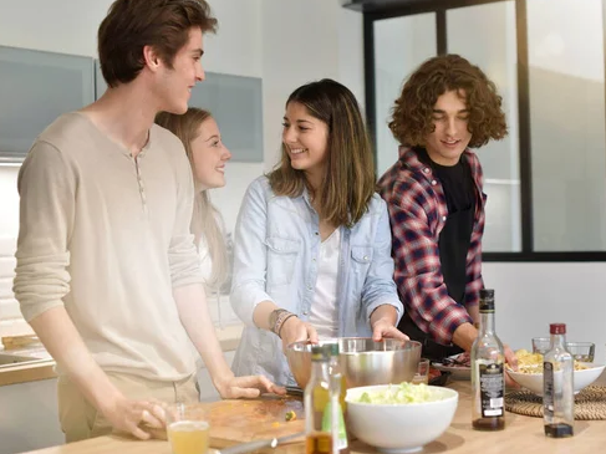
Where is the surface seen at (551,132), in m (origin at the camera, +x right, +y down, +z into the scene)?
(1.29, -0.49, 5.12)

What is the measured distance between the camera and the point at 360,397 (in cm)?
184

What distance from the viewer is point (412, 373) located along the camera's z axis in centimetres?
207

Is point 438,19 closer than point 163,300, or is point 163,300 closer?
point 163,300

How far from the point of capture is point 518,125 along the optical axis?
5.19 m

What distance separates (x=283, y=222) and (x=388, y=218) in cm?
32

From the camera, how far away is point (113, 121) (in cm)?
224

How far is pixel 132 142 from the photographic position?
2.30 meters

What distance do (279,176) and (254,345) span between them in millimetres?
471

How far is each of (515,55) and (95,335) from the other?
11.8 feet

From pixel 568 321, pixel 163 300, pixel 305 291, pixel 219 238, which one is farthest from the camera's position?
pixel 568 321

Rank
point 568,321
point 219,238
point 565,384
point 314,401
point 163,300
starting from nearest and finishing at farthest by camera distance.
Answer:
point 314,401
point 565,384
point 163,300
point 219,238
point 568,321

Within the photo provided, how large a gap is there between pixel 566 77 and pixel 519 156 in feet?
1.53

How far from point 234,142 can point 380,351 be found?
2598 mm

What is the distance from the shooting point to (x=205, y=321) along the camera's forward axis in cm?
238

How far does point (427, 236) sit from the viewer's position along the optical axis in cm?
273

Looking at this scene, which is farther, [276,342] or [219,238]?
[219,238]

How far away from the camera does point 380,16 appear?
5626 mm

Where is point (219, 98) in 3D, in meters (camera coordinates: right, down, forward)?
(-0.39, -0.59, 4.58)

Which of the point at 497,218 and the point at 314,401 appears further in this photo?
the point at 497,218

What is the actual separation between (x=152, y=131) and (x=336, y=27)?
10.4 feet

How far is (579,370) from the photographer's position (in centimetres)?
218

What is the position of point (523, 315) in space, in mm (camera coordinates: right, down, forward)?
(1135, 455, 5093)
